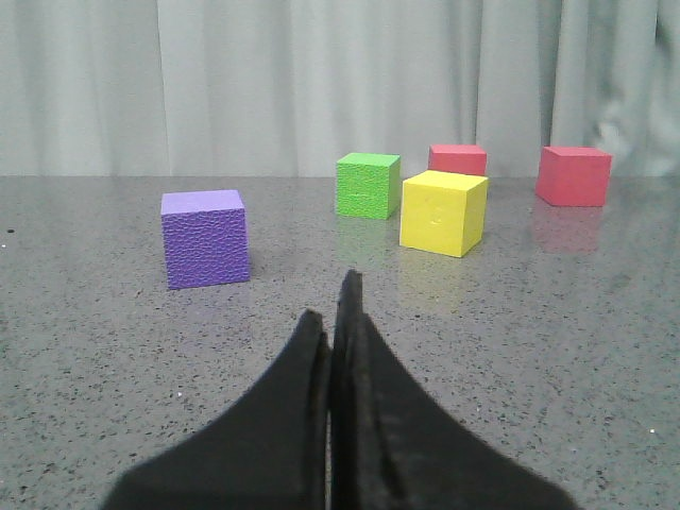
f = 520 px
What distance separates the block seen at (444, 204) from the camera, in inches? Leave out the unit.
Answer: 17.7
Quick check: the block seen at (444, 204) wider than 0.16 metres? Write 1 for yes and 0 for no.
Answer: 0
